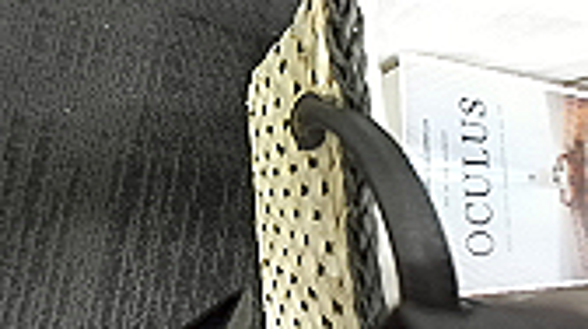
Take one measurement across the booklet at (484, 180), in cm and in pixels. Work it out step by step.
Physical size ≈ 17.2 cm
Opposite edges: (484, 71), (484, 292)
Apparent size = 292 − 71 = 221 px
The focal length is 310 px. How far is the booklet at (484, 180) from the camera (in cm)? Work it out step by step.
Distance from the camera = focal length × physical size ÷ apparent size = 310 × 17.2 ÷ 221 = 24.1 cm
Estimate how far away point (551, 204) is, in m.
0.27
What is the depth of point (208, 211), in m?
0.27
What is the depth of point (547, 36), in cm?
22.5
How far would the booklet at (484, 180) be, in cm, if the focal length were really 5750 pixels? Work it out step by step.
Distance from the camera = focal length × physical size ÷ apparent size = 5750 × 17.2 ÷ 221 = 447.5 cm
